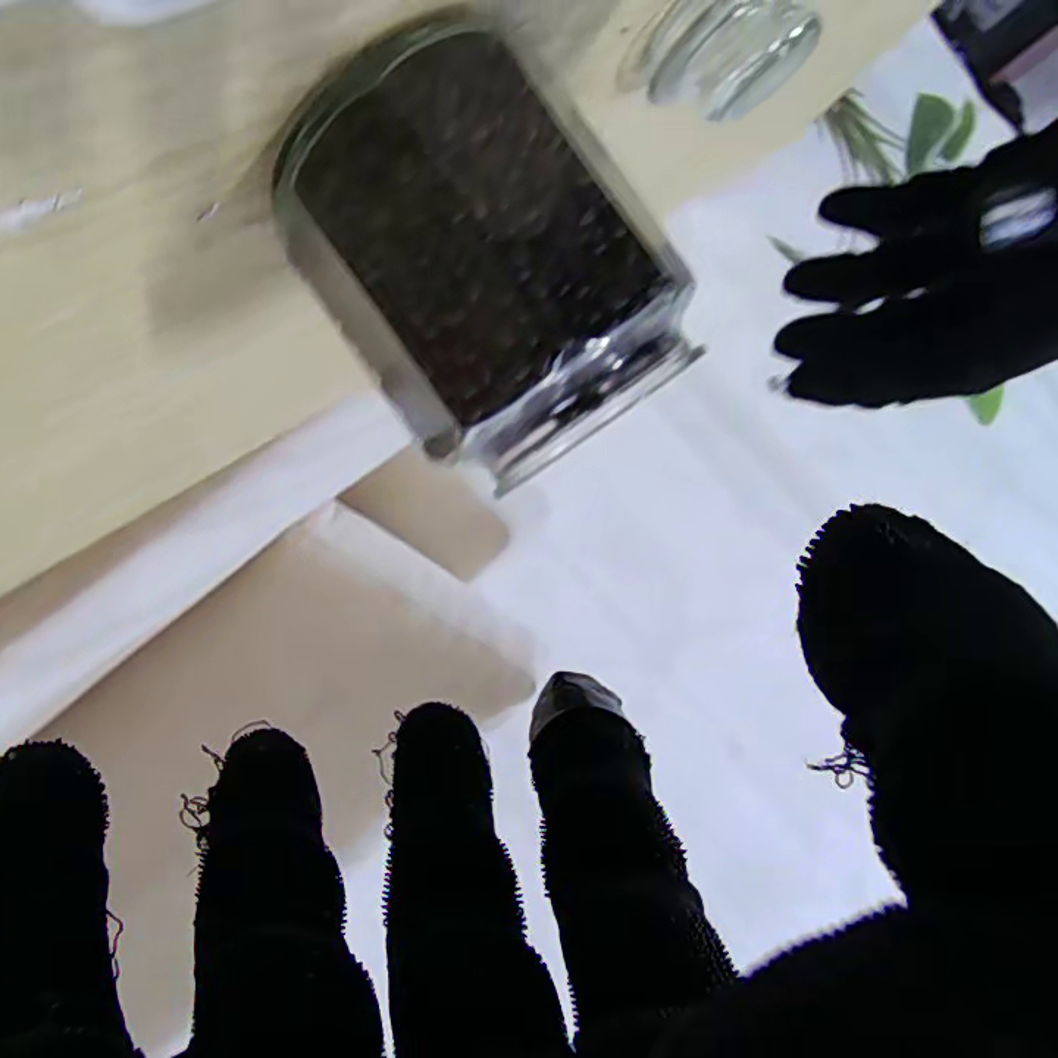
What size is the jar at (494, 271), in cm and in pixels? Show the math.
Real span ≈ 14.2 cm
Endpoints: (348, 63), (602, 425)
Span in pixels = sqrt((602 - 348)^2 + (425 - 63)^2) = 442 px
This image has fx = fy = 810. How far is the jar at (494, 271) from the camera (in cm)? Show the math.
Depth = focal length * real span / span in pixels = 810 * 14.2 / 442 = 26.0 cm
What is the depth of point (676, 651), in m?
0.66
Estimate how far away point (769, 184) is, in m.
0.92
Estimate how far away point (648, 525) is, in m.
0.69
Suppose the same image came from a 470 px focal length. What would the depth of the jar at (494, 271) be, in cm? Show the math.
Depth = focal length * real span / span in pixels = 470 * 14.2 / 442 = 15.1 cm
